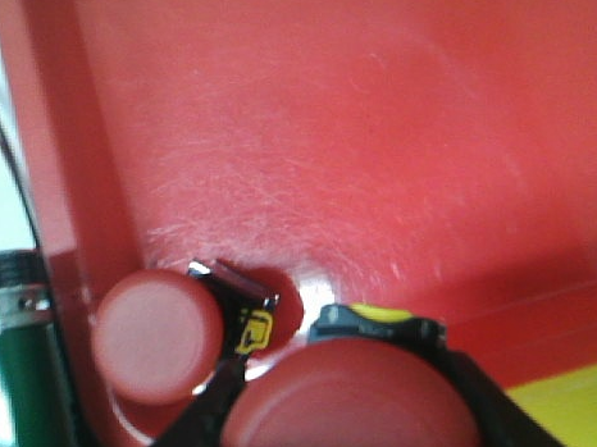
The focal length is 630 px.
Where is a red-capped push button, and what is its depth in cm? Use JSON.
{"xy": [158, 331], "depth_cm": 18.2}
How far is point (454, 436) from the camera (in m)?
0.08
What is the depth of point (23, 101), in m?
0.24
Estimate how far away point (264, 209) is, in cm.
26.3
